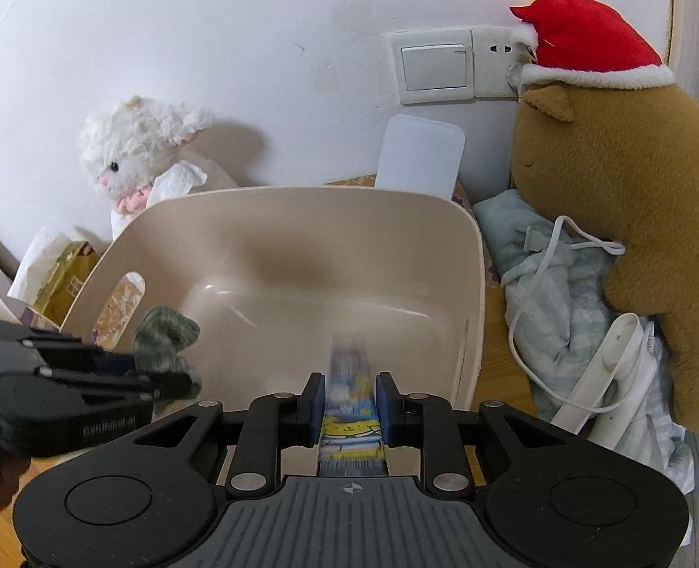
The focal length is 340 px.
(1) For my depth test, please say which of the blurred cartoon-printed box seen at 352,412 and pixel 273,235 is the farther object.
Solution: pixel 273,235
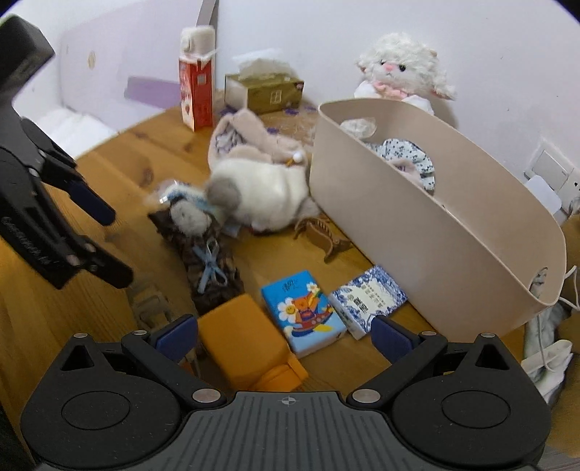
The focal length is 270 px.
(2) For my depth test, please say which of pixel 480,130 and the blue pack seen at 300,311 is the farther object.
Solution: pixel 480,130
